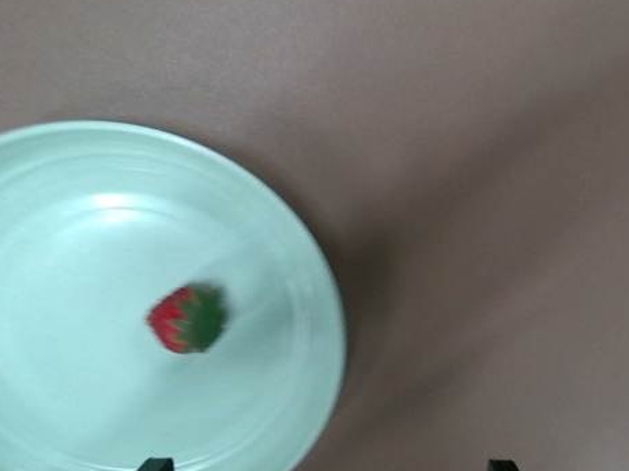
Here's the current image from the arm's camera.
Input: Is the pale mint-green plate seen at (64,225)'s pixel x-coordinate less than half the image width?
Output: Yes
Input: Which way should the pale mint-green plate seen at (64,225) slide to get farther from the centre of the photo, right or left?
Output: Left
